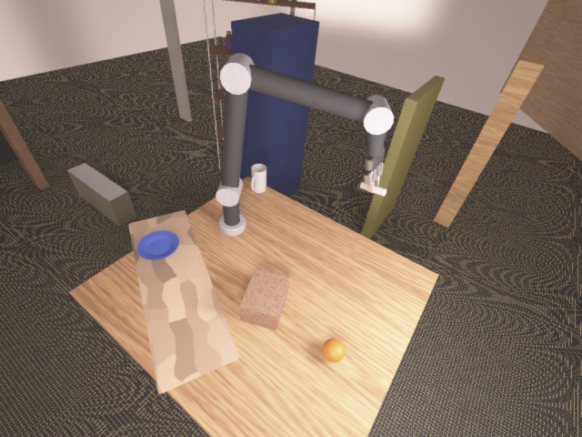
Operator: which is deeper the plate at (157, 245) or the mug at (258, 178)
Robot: mug
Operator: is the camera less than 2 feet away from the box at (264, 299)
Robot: no
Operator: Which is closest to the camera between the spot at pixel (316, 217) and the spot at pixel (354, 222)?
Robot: spot at pixel (316, 217)
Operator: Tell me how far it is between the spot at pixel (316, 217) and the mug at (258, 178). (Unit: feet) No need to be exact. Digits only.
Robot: 1
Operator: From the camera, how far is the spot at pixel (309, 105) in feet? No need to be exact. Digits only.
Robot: 3
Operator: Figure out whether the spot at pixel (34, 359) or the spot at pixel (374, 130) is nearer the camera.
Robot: spot at pixel (374, 130)
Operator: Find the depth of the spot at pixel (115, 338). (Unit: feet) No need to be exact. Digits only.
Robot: 3
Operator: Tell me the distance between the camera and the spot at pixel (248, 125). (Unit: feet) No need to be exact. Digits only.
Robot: 6
